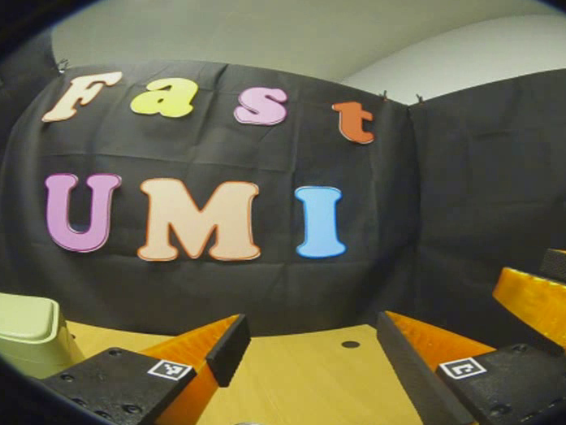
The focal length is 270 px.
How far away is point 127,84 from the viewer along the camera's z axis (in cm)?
76.3

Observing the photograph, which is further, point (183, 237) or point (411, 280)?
point (411, 280)

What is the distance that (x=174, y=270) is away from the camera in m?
0.67

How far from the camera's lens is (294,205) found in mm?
806

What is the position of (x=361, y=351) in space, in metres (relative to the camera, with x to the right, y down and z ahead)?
(0.223, 0.476, 0.640)

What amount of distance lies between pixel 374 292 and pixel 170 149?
0.88 meters

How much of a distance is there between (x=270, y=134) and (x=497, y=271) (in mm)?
855

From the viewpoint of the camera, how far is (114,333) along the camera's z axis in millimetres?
601

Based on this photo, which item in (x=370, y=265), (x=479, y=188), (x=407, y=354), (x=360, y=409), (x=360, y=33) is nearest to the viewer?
(x=407, y=354)

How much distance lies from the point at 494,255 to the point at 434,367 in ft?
2.20

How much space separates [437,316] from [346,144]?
0.74 m

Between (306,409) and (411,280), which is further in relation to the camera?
(411,280)

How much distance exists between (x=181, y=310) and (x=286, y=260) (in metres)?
0.37

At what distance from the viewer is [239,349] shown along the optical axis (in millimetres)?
127

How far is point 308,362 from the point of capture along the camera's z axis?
0.60 metres

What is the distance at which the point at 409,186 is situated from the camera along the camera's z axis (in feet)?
2.82

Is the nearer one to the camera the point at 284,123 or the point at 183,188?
the point at 183,188

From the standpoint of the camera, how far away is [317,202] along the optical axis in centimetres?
81.6

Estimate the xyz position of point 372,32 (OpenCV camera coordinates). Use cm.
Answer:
(73.3, -188.4, 168.2)

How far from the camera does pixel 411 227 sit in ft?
2.80

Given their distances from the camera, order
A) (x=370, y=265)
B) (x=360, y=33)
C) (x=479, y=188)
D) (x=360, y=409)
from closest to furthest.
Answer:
(x=360, y=409)
(x=479, y=188)
(x=370, y=265)
(x=360, y=33)

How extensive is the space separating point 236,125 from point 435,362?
88.1 cm

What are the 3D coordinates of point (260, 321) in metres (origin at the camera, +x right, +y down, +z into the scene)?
(-0.078, 0.377, 0.722)
